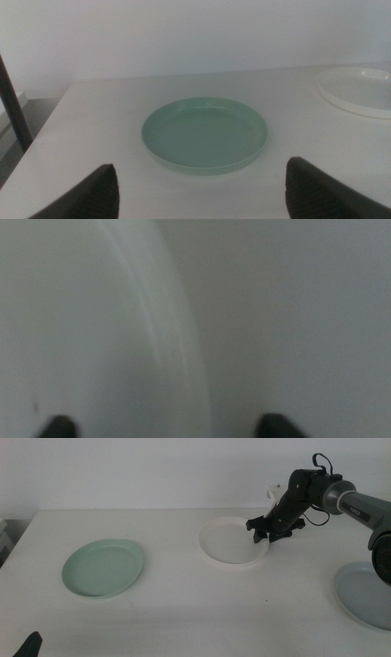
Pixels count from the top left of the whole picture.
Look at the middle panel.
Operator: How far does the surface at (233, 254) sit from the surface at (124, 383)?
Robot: about 0.039 m
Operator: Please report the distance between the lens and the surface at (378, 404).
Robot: about 0.121 m
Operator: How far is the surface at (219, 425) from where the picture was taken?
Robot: about 0.123 m
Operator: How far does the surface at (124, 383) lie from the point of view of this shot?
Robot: about 0.123 m
